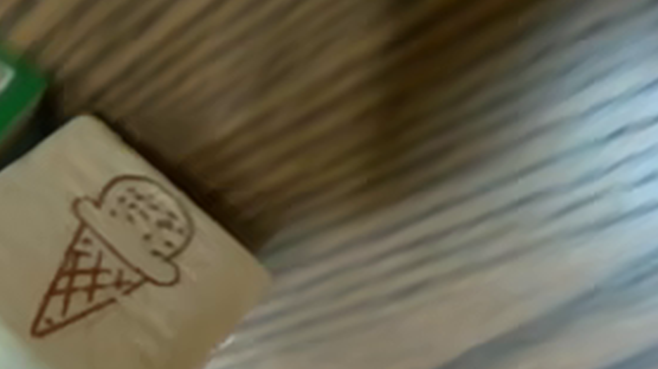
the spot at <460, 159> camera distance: 8.6 centimetres.
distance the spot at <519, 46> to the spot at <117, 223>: 4.7 centimetres.
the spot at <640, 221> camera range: 8.6 centimetres.
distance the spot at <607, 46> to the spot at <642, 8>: 0.5 centimetres.
